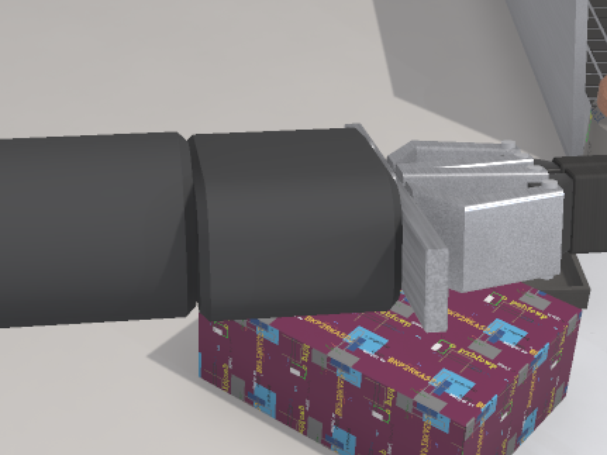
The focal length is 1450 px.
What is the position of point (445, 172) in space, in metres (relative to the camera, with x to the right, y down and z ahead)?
(0.041, -0.016, 0.420)

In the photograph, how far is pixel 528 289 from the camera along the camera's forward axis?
798 mm

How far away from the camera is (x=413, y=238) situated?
14.91 inches

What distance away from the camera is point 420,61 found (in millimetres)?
1144

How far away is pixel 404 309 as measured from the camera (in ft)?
2.554

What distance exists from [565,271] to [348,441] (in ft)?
0.735

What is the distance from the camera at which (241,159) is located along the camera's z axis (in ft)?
1.350

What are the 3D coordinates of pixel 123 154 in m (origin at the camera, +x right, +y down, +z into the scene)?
(-0.050, -0.020, 0.401)

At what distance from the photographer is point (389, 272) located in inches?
15.48

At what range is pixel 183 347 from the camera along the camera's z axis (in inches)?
33.24

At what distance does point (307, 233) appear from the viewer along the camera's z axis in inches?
15.23
